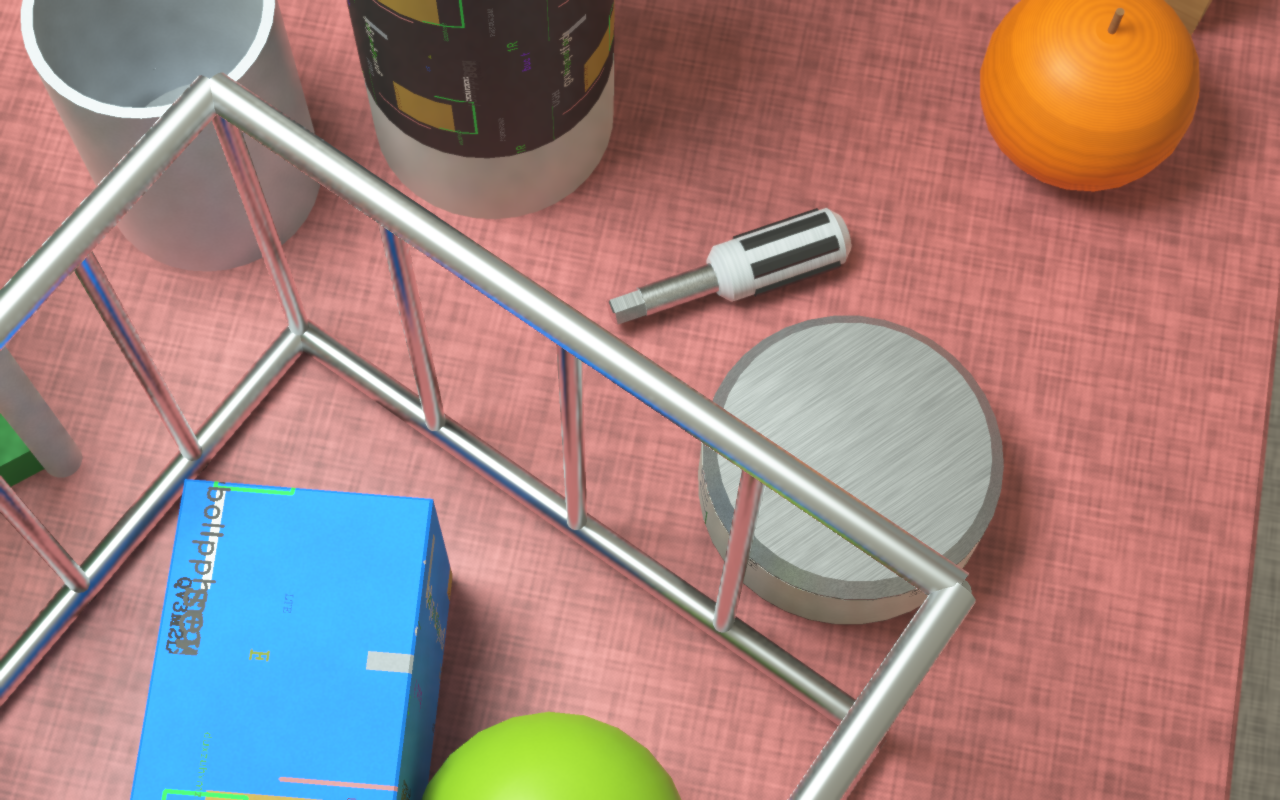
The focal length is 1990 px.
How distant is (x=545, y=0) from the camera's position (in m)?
0.52

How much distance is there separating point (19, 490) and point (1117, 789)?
0.33m

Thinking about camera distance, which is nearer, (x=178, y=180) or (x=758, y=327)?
(x=178, y=180)

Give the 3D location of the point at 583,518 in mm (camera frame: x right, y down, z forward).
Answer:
(-16, 34, 566)

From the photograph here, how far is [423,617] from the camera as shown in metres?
0.51

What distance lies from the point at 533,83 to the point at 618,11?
108 millimetres

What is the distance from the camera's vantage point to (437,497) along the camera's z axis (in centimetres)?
58.7

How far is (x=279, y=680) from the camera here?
19.46 inches

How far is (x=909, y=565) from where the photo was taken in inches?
16.62

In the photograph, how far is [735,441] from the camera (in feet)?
1.41

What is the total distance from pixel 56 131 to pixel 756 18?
0.23 meters

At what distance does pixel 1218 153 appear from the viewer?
0.63m

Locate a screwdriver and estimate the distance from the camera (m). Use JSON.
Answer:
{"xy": [747, 265], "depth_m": 0.596}

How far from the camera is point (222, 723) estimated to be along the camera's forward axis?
490mm

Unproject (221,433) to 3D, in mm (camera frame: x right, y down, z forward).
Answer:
(-123, 10, 583)

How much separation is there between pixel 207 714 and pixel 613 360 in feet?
0.47

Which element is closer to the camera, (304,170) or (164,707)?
(304,170)

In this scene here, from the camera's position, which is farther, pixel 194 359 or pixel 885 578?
pixel 194 359
